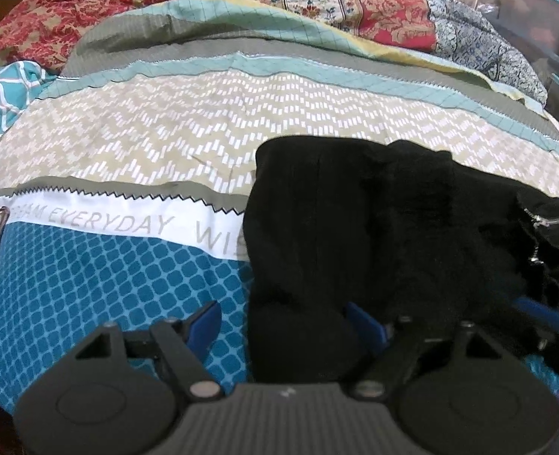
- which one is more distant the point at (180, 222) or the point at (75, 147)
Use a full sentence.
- Of the point at (180, 222) and the point at (75, 147), the more distant from the viewpoint is the point at (75, 147).
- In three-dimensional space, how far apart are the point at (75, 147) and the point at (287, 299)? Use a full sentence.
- The distance separating the point at (75, 147) and the point at (287, 299) is roughly 33.2 cm.
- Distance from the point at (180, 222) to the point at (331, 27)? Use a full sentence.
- The real-world distance between the point at (331, 27) and the point at (180, 222) is approximately 54.5 cm.
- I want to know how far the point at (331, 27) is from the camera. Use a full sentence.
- Seen from the camera, the point at (331, 27) lies at a depth of 48.6 cm.
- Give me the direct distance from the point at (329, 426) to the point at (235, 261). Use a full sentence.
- The 3D distance between the point at (329, 426) and the point at (235, 261) comes to 15.9 cm.
